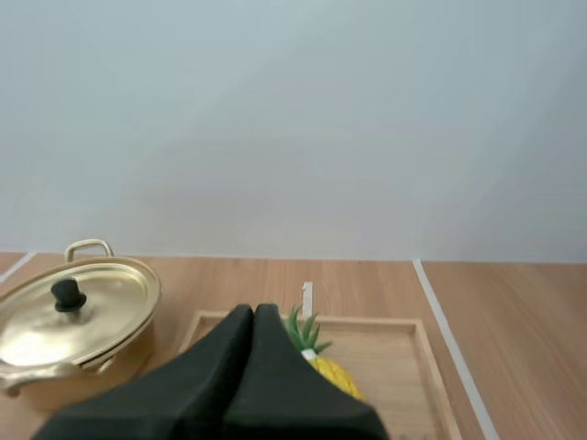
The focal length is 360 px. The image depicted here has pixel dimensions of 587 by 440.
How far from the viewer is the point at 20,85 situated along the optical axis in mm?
451

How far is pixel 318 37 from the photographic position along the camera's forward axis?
405 mm

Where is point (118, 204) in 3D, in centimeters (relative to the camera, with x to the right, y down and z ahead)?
(-26.7, -2.8, 53.4)

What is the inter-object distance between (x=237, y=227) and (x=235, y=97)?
19.2 cm

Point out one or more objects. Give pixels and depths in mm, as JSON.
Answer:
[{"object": "pineapple", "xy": [332, 370], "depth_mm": 299}, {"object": "pot", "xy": [75, 325], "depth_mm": 334}]

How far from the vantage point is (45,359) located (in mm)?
302

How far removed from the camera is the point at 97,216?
547 mm

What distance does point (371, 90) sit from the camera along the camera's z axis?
43.1 centimetres

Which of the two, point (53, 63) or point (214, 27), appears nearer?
point (214, 27)

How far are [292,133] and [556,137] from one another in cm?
33.7

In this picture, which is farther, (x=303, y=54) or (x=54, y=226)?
(x=54, y=226)

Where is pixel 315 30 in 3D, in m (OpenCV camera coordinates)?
(0.023, -0.220, 0.402)

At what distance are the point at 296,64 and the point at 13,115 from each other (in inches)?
15.19

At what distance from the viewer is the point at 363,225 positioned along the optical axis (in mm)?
530

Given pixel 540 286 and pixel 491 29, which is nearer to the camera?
pixel 491 29

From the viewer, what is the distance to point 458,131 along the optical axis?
0.451 meters

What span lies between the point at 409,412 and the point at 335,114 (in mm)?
340

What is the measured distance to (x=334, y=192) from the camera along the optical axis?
0.504 m
